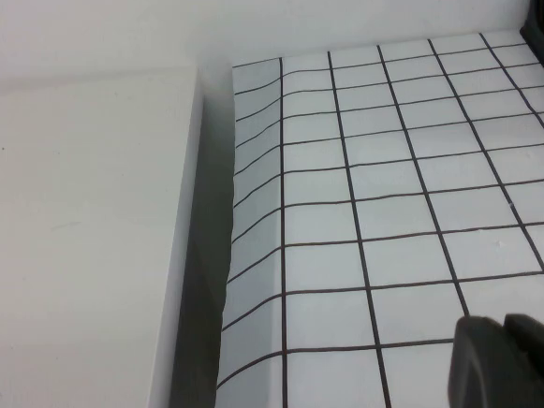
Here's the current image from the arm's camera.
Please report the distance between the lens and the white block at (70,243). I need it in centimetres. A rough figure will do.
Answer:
39 cm
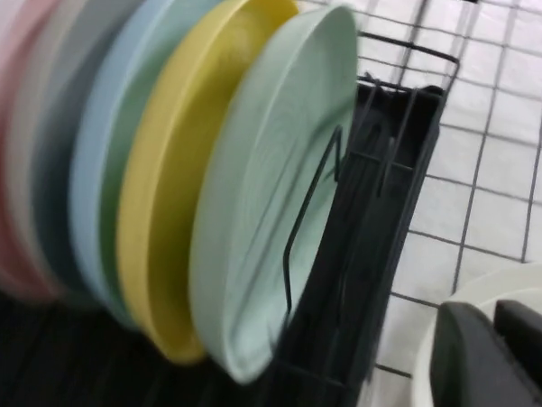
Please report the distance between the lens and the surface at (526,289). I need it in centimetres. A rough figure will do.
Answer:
36 cm
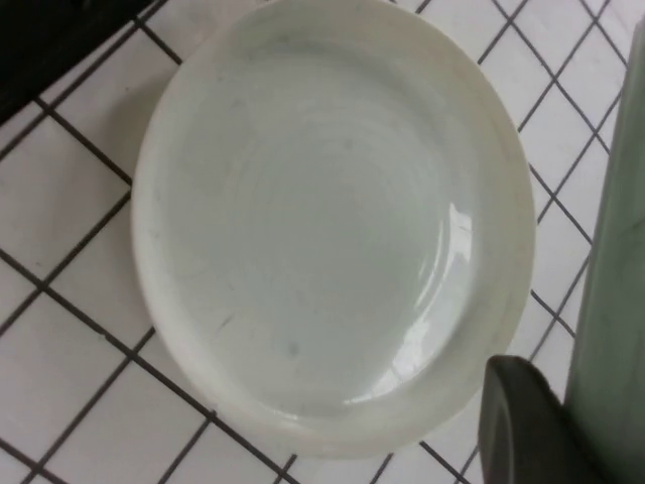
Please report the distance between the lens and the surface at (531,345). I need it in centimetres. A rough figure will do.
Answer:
33 cm
